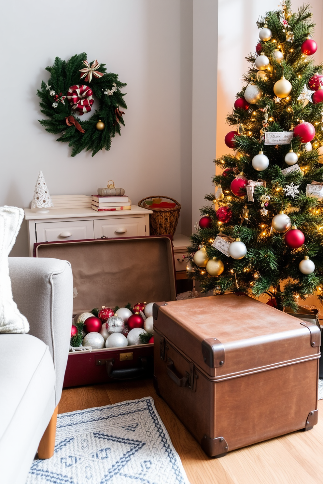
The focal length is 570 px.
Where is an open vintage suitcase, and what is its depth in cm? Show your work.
Position in the image: (112, 289)
Endpoints: (104, 381), (121, 238)
Apparent size = √((121 - 104)² + (381 - 238)²) = 144 px
Real size ≈ 63.8 cm
Depth = focal length × real size / apparent size = 570 × 63.8 / 144 = 252.5 cm
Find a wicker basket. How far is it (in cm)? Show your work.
Position in the image: (162, 217)
Endpoints: (151, 196), (172, 237)
Apparent size = √((172 - 151)² + (237 - 196)²) = 46 px
Real size ≈ 22.9 cm
Depth = focal length × real size / apparent size = 570 × 22.9 / 46 = 283.8 cm
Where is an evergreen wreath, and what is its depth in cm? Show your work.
Position in the image: (81, 101)
Endpoints: (67, 61), (98, 151)
Apparent size = √((98 - 67)² + (151 - 61)²) = 95 px
Real size ≈ 47.0 cm
Depth = focal length × real size / apparent size = 570 × 47.0 / 95 = 282.0 cm
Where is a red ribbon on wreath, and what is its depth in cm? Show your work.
Position in the image: (80, 98)
Endpoints: (75, 85), (85, 112)
Apparent size = √((85 - 75)² + (112 - 85)²) = 29 px
Real size ≈ 14.4 cm
Depth = focal length × real size / apparent size = 570 × 14.4 / 29 = 283.0 cm
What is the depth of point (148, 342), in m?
2.294
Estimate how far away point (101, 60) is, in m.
2.879
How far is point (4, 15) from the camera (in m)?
2.713
